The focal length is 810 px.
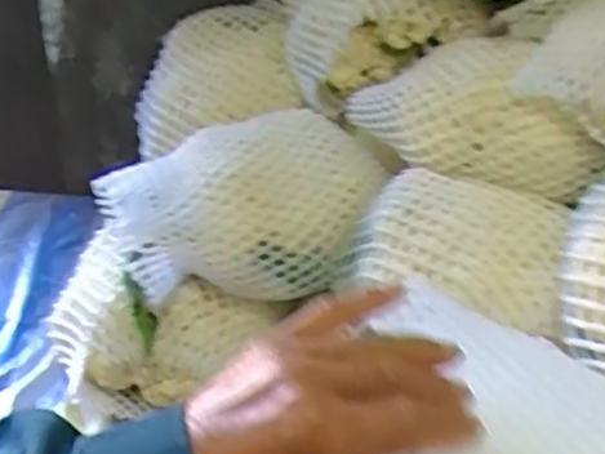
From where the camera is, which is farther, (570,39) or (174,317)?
(174,317)

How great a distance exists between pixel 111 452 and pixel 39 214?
2.386ft

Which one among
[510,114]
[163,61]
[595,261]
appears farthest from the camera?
[163,61]

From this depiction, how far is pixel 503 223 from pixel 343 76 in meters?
0.27

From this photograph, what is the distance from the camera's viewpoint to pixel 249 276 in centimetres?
67.2

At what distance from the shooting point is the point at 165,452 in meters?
0.34

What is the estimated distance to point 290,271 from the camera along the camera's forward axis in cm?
67.7

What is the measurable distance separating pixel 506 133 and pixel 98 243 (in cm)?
39.9

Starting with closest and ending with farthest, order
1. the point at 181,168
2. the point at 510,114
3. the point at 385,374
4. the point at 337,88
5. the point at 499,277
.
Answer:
1. the point at 385,374
2. the point at 499,277
3. the point at 510,114
4. the point at 181,168
5. the point at 337,88

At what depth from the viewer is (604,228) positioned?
466mm

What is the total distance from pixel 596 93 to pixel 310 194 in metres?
0.24

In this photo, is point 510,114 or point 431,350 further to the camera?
point 510,114

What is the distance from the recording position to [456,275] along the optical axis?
0.58m

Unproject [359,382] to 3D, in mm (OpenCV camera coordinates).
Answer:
(23, 64, 334)

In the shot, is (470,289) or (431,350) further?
(470,289)

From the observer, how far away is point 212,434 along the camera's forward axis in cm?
33.2

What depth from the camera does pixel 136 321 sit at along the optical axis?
0.69m

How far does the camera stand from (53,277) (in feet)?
3.04

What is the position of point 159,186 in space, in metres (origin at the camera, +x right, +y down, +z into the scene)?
(-0.123, -0.035, 0.703)

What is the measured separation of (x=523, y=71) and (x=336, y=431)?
1.359 ft

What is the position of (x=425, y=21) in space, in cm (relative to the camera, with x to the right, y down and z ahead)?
(11.3, -19.0, 74.8)

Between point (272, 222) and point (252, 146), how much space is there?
8.4 centimetres

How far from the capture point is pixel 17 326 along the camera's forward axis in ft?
2.76
